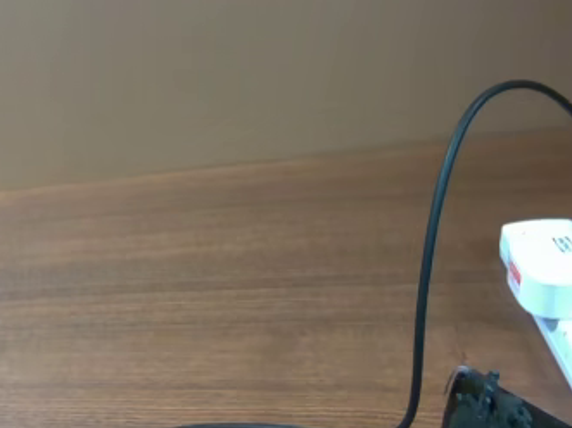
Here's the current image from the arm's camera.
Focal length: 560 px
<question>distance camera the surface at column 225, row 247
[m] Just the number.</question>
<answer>0.478</answer>
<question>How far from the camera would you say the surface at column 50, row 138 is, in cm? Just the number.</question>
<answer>61.4</answer>
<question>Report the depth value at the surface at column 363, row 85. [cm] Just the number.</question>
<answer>59.2</answer>
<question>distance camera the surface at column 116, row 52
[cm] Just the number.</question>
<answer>56.8</answer>
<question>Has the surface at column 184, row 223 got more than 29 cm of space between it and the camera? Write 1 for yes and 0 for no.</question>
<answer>1</answer>
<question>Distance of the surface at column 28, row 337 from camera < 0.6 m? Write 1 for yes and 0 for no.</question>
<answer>1</answer>
